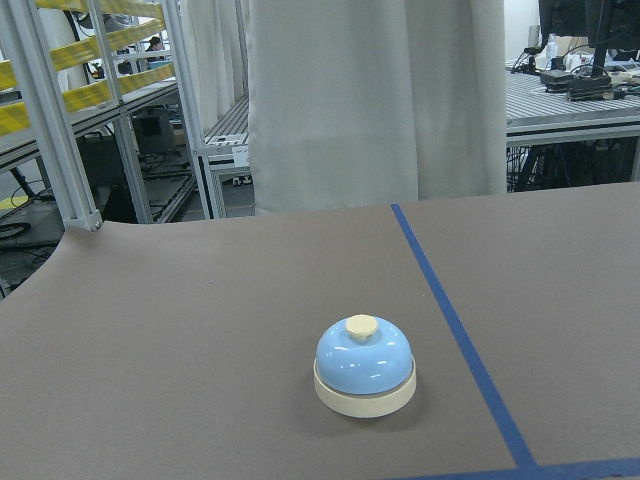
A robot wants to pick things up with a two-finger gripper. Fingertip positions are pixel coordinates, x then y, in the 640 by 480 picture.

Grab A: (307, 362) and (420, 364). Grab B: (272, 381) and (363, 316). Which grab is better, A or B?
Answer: A

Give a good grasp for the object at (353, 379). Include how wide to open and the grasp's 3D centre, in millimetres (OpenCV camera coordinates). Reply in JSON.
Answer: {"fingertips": [[304, 373], [420, 362]], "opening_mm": 75, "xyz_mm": [27, 80, 296]}

